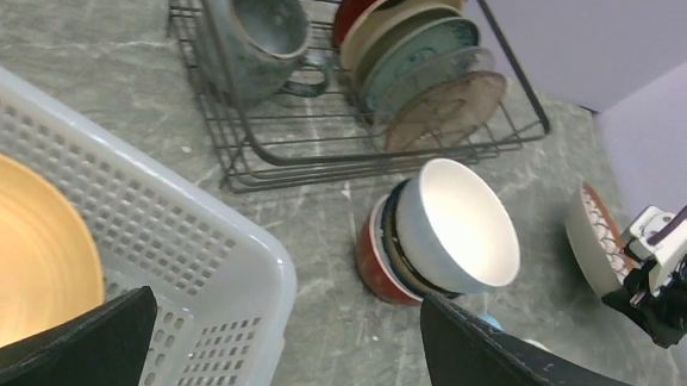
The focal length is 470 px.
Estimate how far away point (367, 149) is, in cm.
55.1
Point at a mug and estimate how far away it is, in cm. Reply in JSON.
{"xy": [260, 18], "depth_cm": 42.1}
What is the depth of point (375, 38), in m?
0.48
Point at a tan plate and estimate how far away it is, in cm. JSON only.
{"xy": [450, 110], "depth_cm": 50.6}
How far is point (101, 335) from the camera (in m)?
0.11
